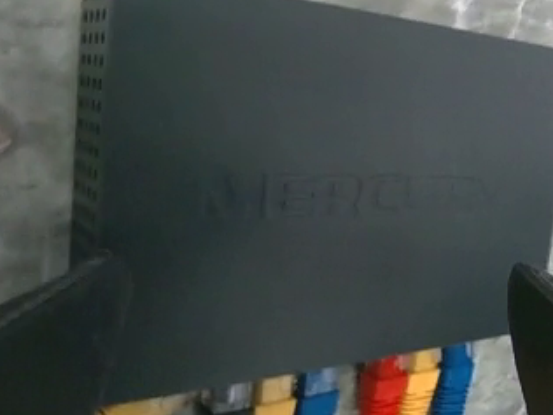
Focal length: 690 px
Q1. What is the depth value of point x=548, y=393 (millimeters)?
A1. I'd say 117 mm.

Q2. What is the distance between the camera and point x=389, y=347 (millimeters)?
A2. 204 mm from the camera.

Q3. Taking depth into account, what's the distance between point x=133, y=307 and point x=548, y=393 (millimeters)?
A3. I'd say 92 mm.

Q4. How far off is point x=2, y=239 from whoever took this picture (millimeters)?
A4. Approximately 169 mm.

